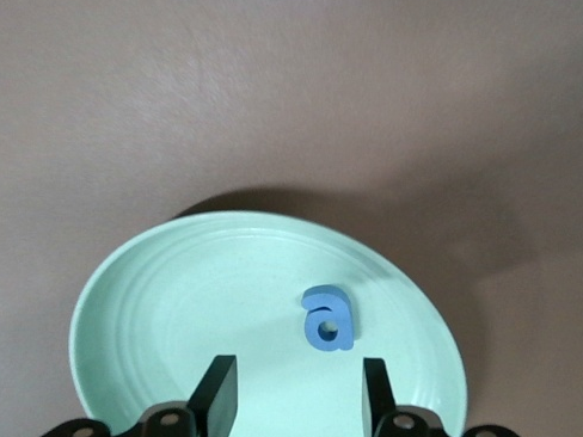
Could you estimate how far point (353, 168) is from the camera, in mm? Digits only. 207
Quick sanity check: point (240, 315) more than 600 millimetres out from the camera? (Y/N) N
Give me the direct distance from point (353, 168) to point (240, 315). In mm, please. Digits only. 97
